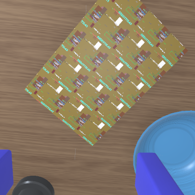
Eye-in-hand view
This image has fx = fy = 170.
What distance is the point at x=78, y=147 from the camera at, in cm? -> 36.9 centimeters
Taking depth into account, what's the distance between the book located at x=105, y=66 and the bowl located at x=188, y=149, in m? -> 0.248 meters
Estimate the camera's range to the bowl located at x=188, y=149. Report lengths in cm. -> 36.4 centimeters
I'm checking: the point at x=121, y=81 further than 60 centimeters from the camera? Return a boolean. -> false
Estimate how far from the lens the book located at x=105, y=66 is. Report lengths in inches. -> 11.7 inches
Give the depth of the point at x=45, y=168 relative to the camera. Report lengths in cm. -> 38.2 centimeters
